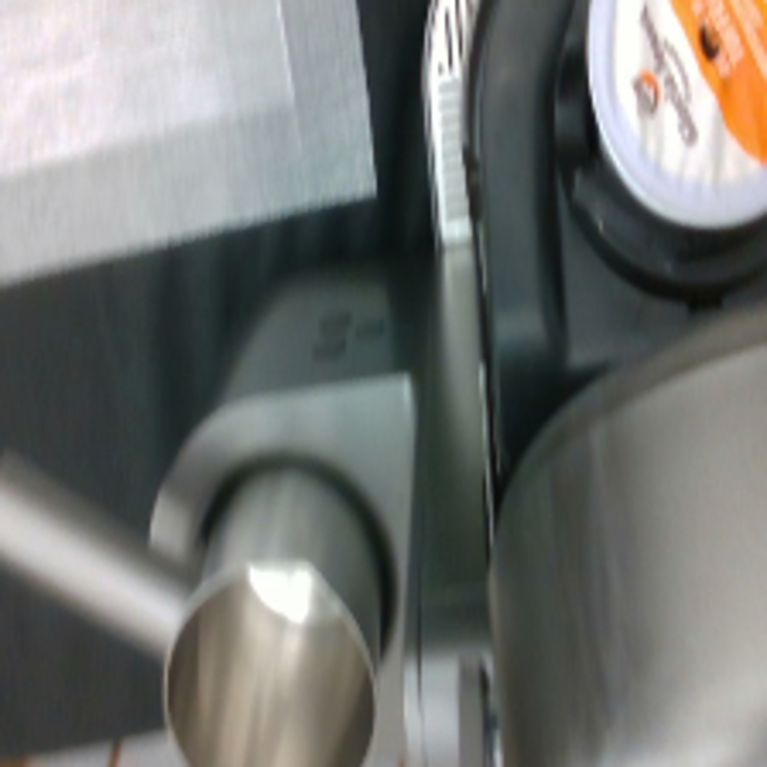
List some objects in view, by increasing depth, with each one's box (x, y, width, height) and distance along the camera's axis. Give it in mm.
- metal cup: [164, 469, 220, 298], 441 mm
- white paper sheet: [0, 0, 377, 284], 486 mm

